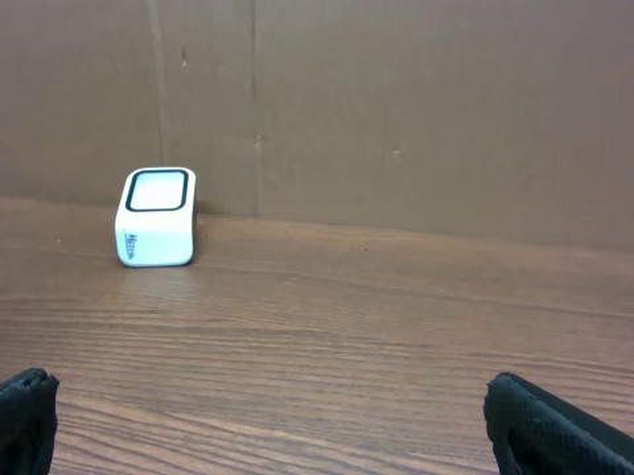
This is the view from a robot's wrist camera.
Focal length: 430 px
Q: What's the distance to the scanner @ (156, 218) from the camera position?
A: The camera is 19.7 inches from the scanner @ (156, 218).
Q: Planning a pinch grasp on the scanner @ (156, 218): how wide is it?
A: Maybe 3.7 inches.
